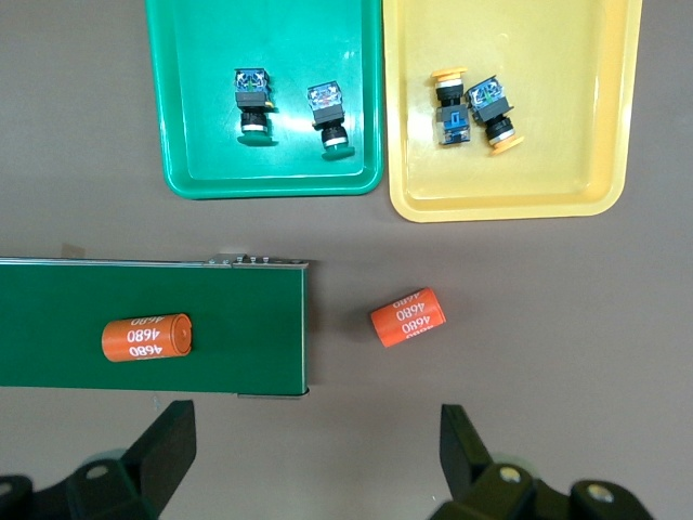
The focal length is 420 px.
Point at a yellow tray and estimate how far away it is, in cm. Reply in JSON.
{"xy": [561, 56], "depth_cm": 46.5}
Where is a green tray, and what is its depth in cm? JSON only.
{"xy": [309, 42], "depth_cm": 47.1}
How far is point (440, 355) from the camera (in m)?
0.546
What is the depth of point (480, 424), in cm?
56.5
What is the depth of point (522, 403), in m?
0.557
